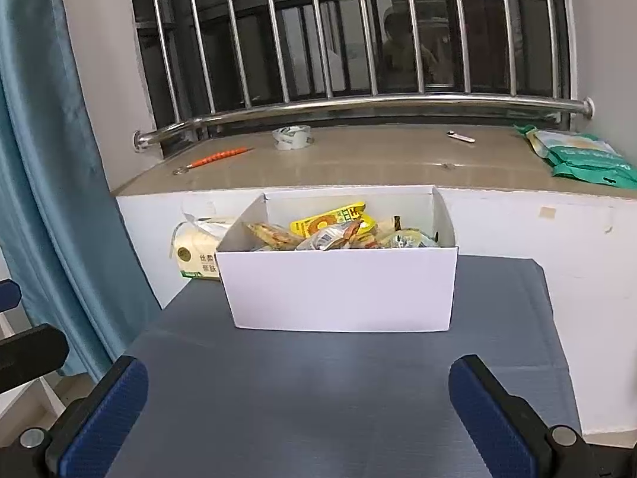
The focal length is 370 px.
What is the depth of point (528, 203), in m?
0.492
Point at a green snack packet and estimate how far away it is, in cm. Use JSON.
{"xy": [579, 156], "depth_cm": 50.3}
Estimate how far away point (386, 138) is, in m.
0.851
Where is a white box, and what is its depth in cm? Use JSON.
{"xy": [342, 290], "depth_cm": 42.3}
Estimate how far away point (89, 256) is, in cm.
71.0
